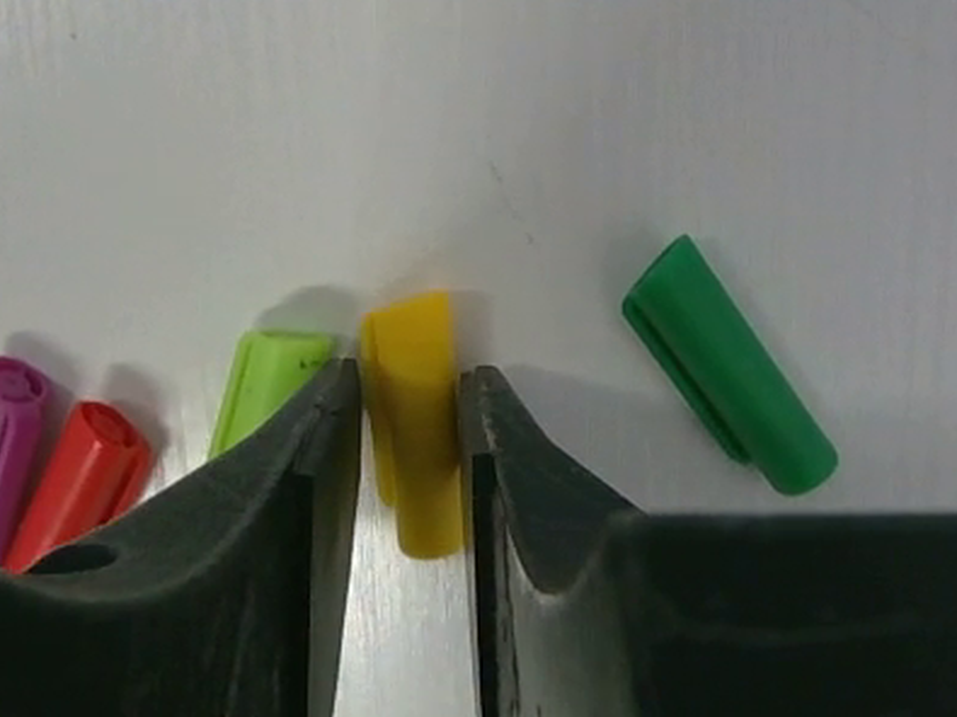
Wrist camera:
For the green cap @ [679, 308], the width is 1.4 cm.
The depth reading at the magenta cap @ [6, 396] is 15.1 cm.
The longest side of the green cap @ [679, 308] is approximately 4.1 cm.
